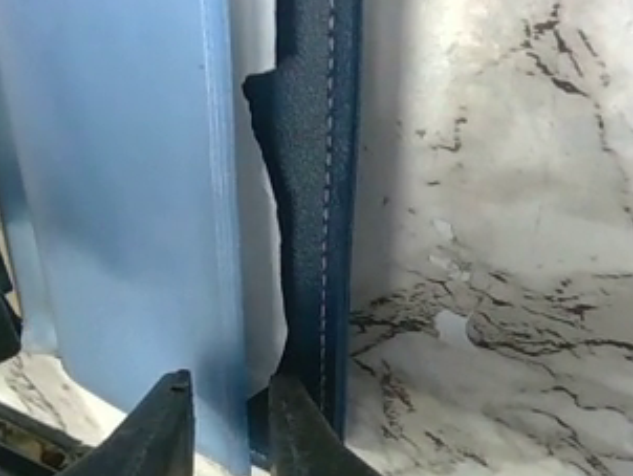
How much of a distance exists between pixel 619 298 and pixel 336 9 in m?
0.06

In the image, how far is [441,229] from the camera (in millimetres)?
139

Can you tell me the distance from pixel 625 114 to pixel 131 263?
0.283ft

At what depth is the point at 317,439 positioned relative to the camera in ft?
0.36

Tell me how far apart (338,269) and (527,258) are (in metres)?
0.03

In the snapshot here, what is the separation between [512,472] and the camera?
0.502 feet

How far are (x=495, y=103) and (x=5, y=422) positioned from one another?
0.607ft

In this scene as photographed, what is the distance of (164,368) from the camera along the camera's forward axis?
15.6cm

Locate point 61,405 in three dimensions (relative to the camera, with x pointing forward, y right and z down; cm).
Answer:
(21.4, -6.8, 4.5)

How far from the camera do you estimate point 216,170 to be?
127 millimetres

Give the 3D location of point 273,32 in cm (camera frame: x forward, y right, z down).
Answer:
(12.1, -0.6, -3.0)

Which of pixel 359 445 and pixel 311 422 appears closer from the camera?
pixel 311 422

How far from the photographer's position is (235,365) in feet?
0.47

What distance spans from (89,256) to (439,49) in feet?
0.25

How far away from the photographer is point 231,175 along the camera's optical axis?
128mm

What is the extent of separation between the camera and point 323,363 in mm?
147

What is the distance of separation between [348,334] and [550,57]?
64mm

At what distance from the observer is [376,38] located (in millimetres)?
131

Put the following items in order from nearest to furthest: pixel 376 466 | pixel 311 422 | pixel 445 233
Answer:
1. pixel 311 422
2. pixel 445 233
3. pixel 376 466

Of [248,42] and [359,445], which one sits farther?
[359,445]

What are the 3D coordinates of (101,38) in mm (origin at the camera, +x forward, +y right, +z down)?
(131, -34, -32)

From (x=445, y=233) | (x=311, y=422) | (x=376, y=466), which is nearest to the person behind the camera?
(x=311, y=422)

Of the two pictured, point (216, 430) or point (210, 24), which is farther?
point (216, 430)
